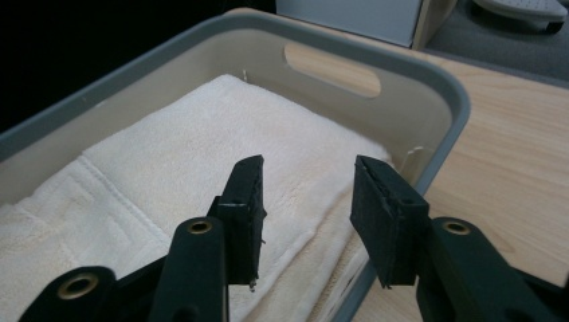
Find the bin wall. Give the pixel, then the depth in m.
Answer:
(443, 101), 0.156 m

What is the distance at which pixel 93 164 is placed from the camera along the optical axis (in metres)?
0.173

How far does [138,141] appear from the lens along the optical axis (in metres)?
0.178

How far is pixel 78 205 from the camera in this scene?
0.164 m

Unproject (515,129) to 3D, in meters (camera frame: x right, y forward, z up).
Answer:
(0.193, 0.241, 0.026)

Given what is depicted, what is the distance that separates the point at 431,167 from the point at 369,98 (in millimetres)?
90

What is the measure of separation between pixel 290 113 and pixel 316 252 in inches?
3.59

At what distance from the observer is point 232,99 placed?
0.200 m

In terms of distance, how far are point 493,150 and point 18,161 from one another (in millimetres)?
323

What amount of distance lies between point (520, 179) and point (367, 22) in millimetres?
1210

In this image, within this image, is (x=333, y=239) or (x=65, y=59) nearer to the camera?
(x=333, y=239)

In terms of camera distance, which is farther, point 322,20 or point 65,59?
point 322,20

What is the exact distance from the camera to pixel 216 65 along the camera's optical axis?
243 millimetres

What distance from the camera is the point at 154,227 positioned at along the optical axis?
144 millimetres

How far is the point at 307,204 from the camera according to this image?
15.7 cm

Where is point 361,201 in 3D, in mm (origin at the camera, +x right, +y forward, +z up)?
(25, 93, -13)

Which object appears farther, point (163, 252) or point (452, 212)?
point (452, 212)

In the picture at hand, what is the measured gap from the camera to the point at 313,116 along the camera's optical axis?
18.8cm
